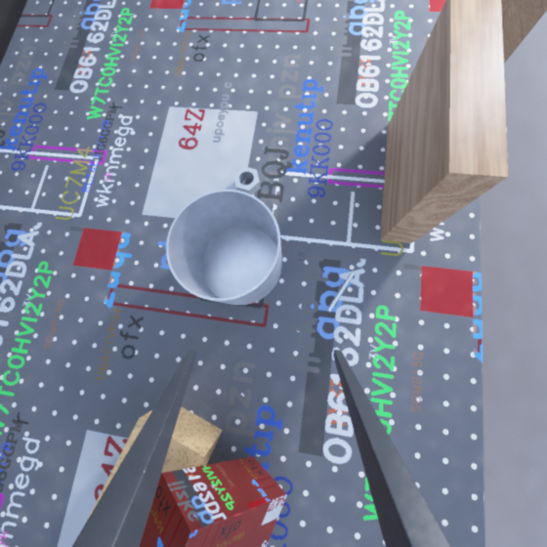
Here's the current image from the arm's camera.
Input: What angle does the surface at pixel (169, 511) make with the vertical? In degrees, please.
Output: 54 degrees
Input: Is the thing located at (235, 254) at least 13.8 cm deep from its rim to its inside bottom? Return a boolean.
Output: false
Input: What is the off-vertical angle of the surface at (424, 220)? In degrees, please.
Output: 0 degrees
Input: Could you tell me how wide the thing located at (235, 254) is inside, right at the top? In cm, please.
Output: 8.8 cm
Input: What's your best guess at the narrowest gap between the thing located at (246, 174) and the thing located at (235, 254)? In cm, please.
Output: 3.5 cm
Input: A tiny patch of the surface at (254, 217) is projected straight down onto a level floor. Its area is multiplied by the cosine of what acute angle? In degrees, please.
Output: 88 degrees
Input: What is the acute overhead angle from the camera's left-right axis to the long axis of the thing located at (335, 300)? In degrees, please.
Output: 56 degrees
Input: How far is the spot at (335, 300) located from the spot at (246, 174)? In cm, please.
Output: 16.8 cm
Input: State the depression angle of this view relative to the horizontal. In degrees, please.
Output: 78 degrees
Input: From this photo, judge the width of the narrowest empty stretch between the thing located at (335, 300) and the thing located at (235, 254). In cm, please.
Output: 5.7 cm
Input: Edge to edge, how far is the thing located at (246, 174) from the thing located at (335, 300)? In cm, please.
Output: 13.7 cm
